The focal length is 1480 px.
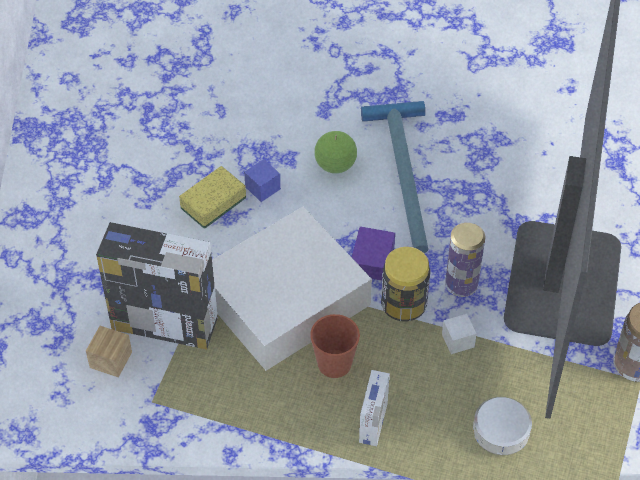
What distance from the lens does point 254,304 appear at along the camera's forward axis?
2.266 metres

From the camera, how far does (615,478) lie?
7.120 feet

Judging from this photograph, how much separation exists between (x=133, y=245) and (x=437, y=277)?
0.513 meters

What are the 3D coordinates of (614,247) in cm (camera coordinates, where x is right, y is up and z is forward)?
(47.9, -1.2, 240.9)

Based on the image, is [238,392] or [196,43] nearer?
[238,392]

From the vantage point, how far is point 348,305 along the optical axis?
230.6cm

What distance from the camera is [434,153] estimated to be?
8.336ft

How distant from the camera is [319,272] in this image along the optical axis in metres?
2.302

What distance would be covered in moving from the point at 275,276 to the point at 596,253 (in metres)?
0.529

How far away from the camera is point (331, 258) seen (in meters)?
2.318

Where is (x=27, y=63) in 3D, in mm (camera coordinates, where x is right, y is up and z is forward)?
(-527, 318, 2667)

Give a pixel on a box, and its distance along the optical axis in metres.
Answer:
(374,408), 2.139 metres

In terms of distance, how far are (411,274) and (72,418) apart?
1.826ft

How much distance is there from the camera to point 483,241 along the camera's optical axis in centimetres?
226.5

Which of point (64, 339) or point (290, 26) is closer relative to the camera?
point (64, 339)

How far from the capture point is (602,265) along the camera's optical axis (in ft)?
7.833

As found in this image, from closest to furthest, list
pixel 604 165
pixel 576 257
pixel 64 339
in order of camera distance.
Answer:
pixel 576 257
pixel 64 339
pixel 604 165

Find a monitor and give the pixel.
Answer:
(570, 246)

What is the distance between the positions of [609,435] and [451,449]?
0.239 m
